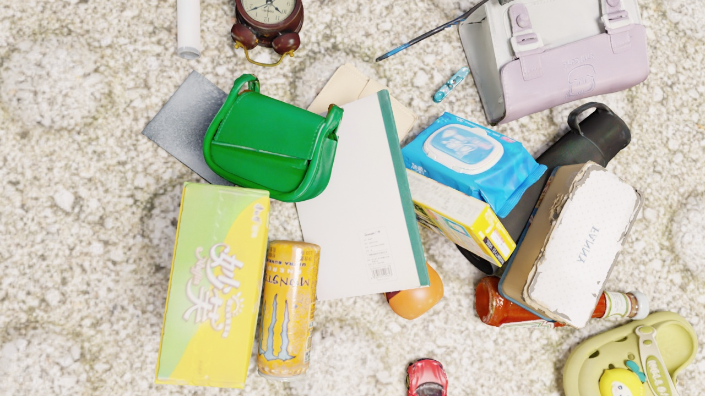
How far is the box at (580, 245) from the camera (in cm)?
54.6
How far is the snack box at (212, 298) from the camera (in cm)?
48.3
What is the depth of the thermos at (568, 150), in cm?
60.6
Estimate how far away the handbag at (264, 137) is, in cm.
54.0
